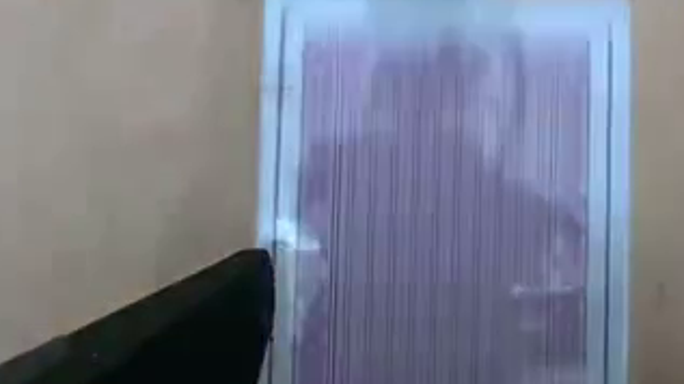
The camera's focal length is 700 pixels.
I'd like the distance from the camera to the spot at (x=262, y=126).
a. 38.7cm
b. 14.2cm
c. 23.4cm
b.
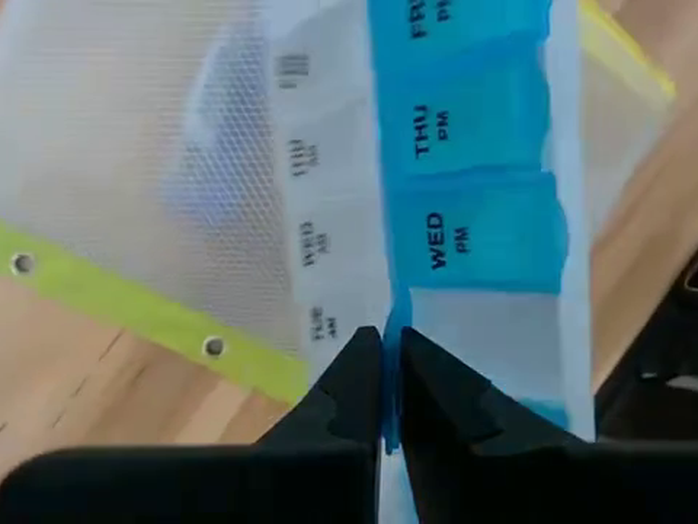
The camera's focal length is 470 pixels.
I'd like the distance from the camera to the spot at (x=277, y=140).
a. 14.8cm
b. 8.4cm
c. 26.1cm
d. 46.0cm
c.
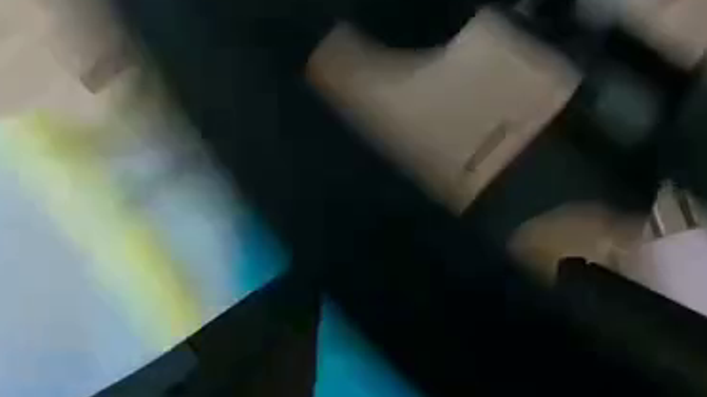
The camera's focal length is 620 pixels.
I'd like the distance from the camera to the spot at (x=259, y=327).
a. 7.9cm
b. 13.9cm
a.
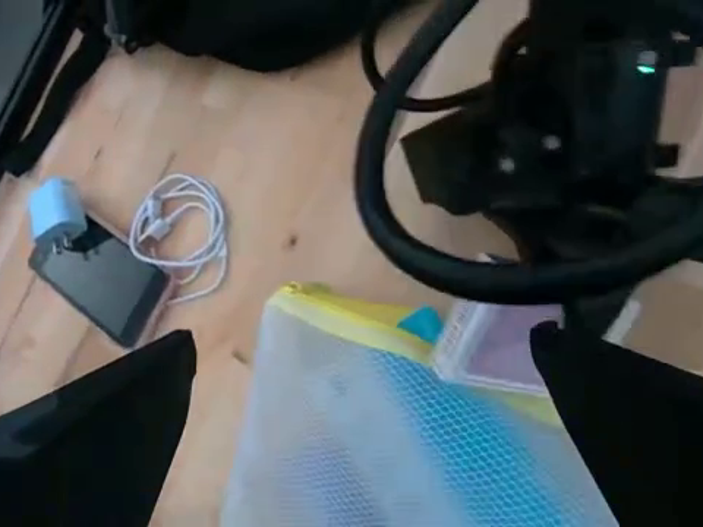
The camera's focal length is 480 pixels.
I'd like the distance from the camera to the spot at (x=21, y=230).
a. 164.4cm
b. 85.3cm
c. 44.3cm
c.
